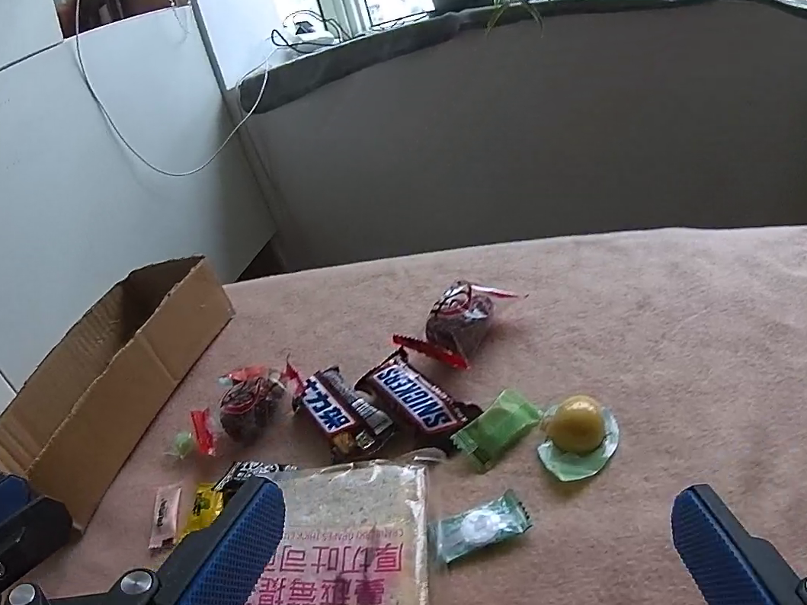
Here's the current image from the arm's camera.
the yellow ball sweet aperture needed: 3 centimetres
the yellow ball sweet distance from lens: 22 centimetres
